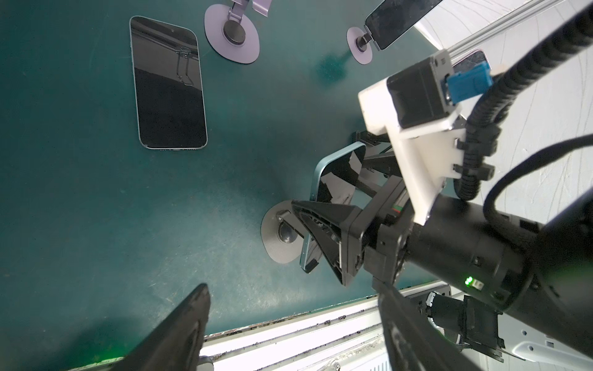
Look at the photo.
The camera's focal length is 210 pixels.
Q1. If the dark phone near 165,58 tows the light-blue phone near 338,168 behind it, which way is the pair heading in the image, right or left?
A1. left

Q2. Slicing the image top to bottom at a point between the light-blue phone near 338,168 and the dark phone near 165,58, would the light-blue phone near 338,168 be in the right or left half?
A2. right

